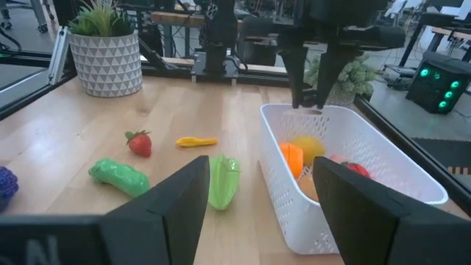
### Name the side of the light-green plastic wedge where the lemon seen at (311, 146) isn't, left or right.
left

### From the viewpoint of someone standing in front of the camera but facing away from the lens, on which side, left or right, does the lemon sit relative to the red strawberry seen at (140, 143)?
right

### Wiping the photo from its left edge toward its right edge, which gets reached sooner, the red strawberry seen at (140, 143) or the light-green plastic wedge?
the red strawberry

